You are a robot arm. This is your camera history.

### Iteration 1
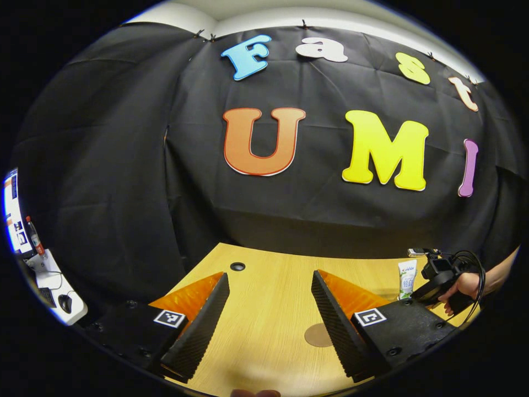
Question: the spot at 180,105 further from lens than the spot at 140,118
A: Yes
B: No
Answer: A: Yes


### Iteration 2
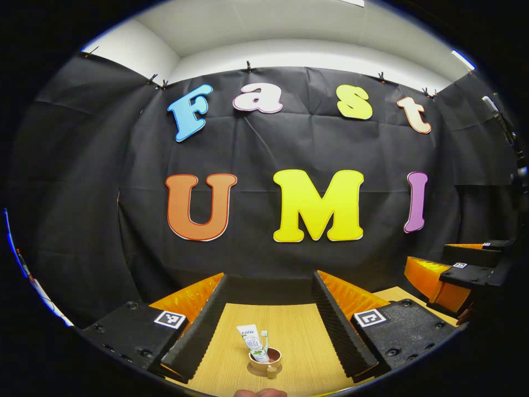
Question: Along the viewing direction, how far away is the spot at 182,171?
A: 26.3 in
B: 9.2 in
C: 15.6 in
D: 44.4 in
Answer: A: 26.3 in

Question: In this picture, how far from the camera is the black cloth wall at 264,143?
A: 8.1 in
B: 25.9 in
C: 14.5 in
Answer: B: 25.9 in

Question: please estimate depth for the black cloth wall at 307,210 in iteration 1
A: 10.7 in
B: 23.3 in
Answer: B: 23.3 in

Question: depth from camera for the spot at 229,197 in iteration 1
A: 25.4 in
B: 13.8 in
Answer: A: 25.4 in

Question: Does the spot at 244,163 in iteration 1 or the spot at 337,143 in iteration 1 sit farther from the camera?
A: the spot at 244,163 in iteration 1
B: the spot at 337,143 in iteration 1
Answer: A: the spot at 244,163 in iteration 1

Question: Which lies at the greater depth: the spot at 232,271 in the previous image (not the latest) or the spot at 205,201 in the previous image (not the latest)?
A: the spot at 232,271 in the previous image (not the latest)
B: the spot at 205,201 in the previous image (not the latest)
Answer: B: the spot at 205,201 in the previous image (not the latest)

